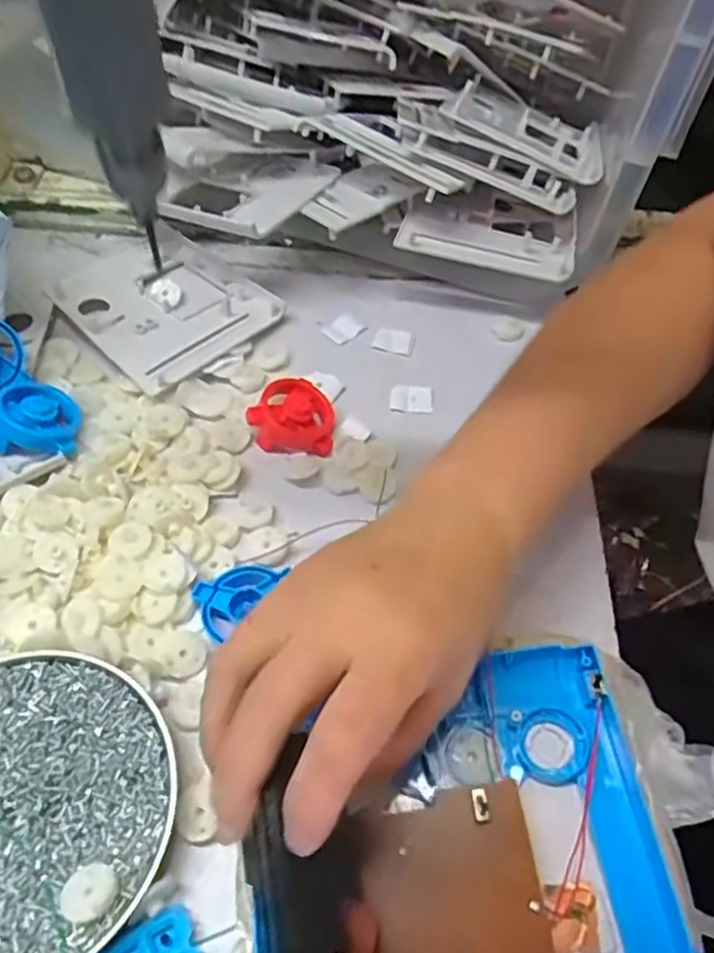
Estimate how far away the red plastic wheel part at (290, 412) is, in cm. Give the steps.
Edge pixels: (245, 417), (336, 417)
Actual size ≈ 5.7 cm
Apparent size = 336 - 245 = 91 px
Focal length ≈ 700 px
Depth = focal length · actual size / apparent size = 700 · 5.7 / 91 = 43.8 cm
